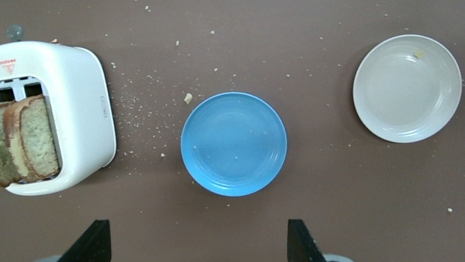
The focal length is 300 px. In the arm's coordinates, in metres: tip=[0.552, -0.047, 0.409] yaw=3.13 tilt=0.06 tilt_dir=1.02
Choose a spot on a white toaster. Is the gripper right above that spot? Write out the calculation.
White toaster: at (19, 70)
Going straight down, the gripper lands at: (220, 115)
Error right in the image ≈ -0.274 m
Error up in the image ≈ 0.090 m
Image right, in the arm's axes = (cos(yaw), sin(yaw)) = (cos(3.13), sin(3.13)) = (-1.000, 0.012)
Image up, in the arm's axes = (-sin(yaw), cos(yaw)) = (-0.012, -1.000)
Move = error right * image right + error up * image up = -0.274 * (-1.000, 0.012) + 0.090 * (-0.012, -1.000) = (0.273, -0.093) m
Goal = tip + move = (0.552, -0.047) + (0.273, -0.093) = (0.825, -0.140) m
Distance to move = sqrt(0.273^2 + (-0.093)^2) = 0.288 m
Lined up (within 0.02 m)? 0.288 >= 0.02, so no
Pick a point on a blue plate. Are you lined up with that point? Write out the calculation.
Blue plate: at (234, 139)
Going straight down, the gripper lands at: (220, 115)
Error right in the image ≈ 0.028 m
Error up in the image ≈ -0.047 m
Image right, in the arm's axes = (cos(yaw), sin(yaw)) = (cos(3.13), sin(3.13)) = (-1.000, 0.012)
Image up, in the arm's axes = (-sin(yaw), cos(yaw)) = (-0.012, -1.000)
Move = error right * image right + error up * image up = 0.028 * (-1.000, 0.012) + (-0.047) * (-0.012, -1.000) = (-0.027, 0.047) m
Goal = tip + move = (0.552, -0.047) + (-0.027, 0.047) = (0.525, 0.000) m
Distance to move = sqrt((-0.027)^2 + 0.047^2) = 0.054 m
Lined up (within 0.02 m)? 0.054 >= 0.02, so no
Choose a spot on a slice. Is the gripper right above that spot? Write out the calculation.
Slice: at (26, 120)
Going straight down, the gripper lands at: (220, 115)
Error right in the image ≈ -0.242 m
Error up in the image ≈ 0.025 m
Image right, in the arm's axes = (cos(yaw), sin(yaw)) = (cos(3.13), sin(3.13)) = (-1.000, 0.012)
Image up, in the arm's axes = (-sin(yaw), cos(yaw)) = (-0.012, -1.000)
Move = error right * image right + error up * image up = -0.242 * (-1.000, 0.012) + 0.025 * (-0.012, -1.000) = (0.242, -0.028) m
Goal = tip + move = (0.552, -0.047) + (0.242, -0.028) = (0.794, -0.075) m
Distance to move = sqrt(0.242^2 + (-0.028)^2) = 0.244 m
Lined up (within 0.02 m)? 0.244 >= 0.02, so no
